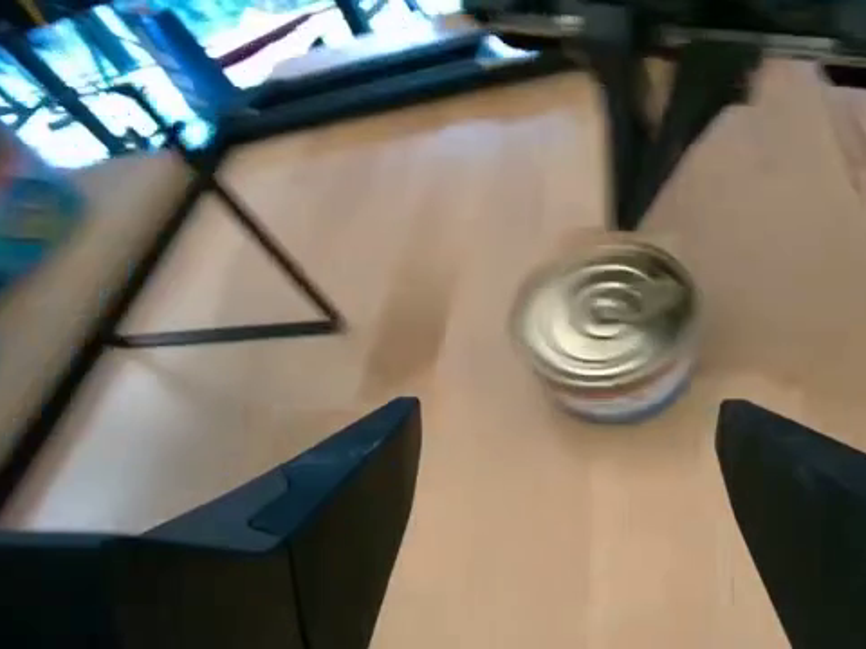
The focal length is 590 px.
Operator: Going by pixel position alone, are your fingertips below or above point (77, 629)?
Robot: above
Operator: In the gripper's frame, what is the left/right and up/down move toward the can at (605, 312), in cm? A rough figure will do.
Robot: right by 3 centimeters; down by 3 centimeters
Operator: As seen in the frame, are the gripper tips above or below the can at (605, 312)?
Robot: below
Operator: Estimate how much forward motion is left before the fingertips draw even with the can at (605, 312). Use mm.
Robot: 160 millimeters
